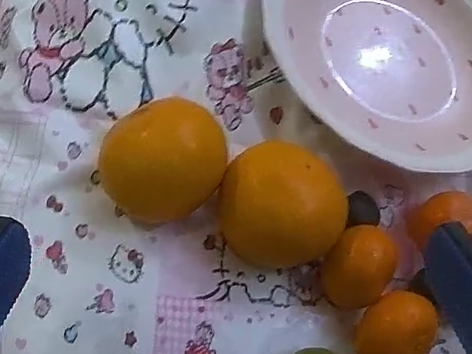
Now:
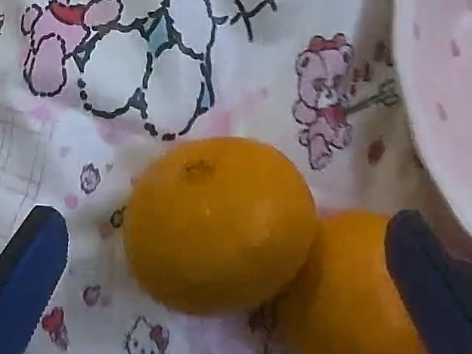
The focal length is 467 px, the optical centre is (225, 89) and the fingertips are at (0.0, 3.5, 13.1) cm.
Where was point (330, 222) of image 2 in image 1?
[244, 155]
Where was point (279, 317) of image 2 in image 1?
[225, 235]
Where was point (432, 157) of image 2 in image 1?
[323, 113]
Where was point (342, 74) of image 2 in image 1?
[237, 64]
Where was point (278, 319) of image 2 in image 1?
[226, 239]
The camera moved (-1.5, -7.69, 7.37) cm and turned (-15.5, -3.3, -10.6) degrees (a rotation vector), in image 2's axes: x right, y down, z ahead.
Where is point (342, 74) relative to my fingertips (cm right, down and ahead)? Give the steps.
In image 1: (237, 64)
Lens distortion: small
Without the rotation = (237, 64) rotated by (15.5, 3.3, 10.6) degrees = (282, -62)
Disparity in y = -62 - 74 = -136 px
Pixels from centre = -62 - 89 = -151 px
Depth = (focal length × move down - pixels from centre × move ahead) / disparity = (467 × (-7.69) - (-151) × 7.37) / (-136) = (-3591.23 - (-1112.87)) / (-136) = -2478.36 / (-136) = 18.2 cm
Right of the camera = (x - centre x) × depth / focal length = (342 - 225) × 18.2 / 467 = 4.6 cm
Down from the camera = (y - centre y) × depth / focal length = (74 - 89) × 18.2 / 467 = -0.6 cm
Offset = (right, down, depth) - fingertips = (4.6, -0.6, 18.2) - (0.0, 3.5, 13.1) = (4.6, -4.1, 5.1) cm
Between the fingers? no
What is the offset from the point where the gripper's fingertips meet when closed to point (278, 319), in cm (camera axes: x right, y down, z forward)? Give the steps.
In image 1: (226, 239)
Lens distortion: too large to triangulate
Depth by eye ≈ 15.1 cm
Right of the camera ≈ 1.9 cm
Down from the camera ≈ 8.2 cm
Offset = (right, down, depth) - fingertips = (1.9, 8.2, 15.1) - (0.0, 3.5, 13.1) = (1.9, 4.7, 2.0) cm
Between the fingers? no
